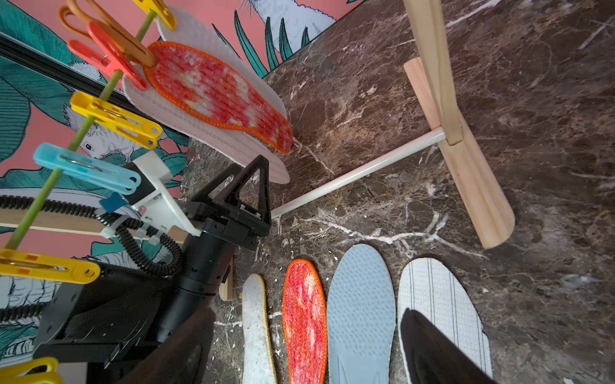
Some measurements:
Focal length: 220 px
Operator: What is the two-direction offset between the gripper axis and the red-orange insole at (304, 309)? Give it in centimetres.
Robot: left 0.2cm and down 17.5cm
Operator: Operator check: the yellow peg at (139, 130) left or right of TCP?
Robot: left
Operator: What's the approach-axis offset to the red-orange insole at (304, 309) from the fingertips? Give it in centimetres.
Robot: about 14.0cm
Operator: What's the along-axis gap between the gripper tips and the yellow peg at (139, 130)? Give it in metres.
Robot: about 0.119m
